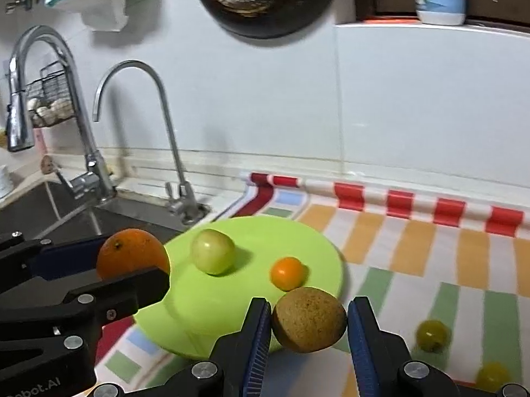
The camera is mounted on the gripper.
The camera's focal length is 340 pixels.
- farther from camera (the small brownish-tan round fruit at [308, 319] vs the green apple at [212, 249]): The green apple
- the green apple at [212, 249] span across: 5.0cm
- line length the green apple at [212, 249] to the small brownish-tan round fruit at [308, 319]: 24.4cm
